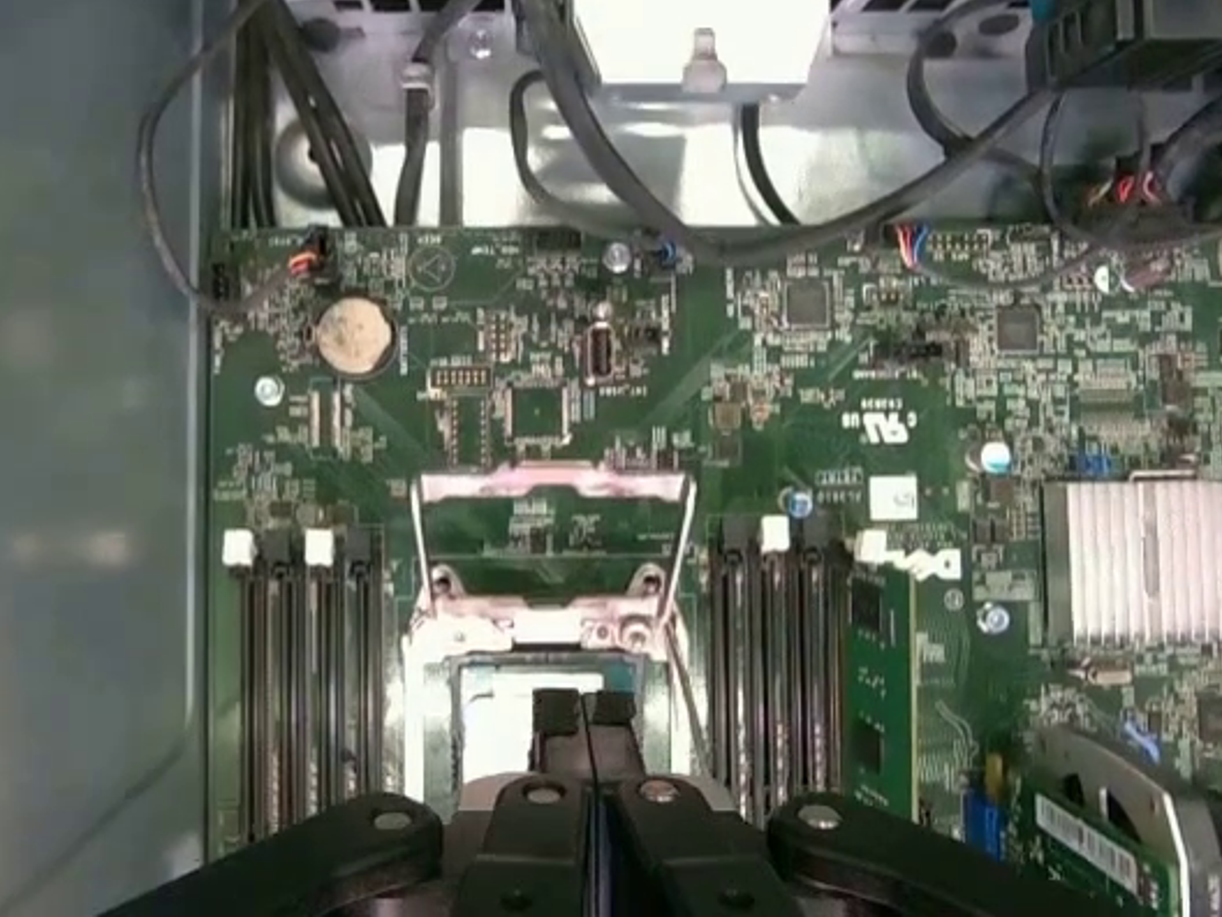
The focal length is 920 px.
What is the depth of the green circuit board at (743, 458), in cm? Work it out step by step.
True size: about 13.8 cm
Edge pixels: (735, 790), (749, 272)
Size in the image = sqrt((749 - 735)^2 + (790 - 272)^2) = 518 px
Depth = focal length * true size / size in the image = 920 * 13.8 / 518 = 24.5 cm
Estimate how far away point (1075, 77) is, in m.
0.199
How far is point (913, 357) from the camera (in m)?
0.246
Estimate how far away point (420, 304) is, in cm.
25.0
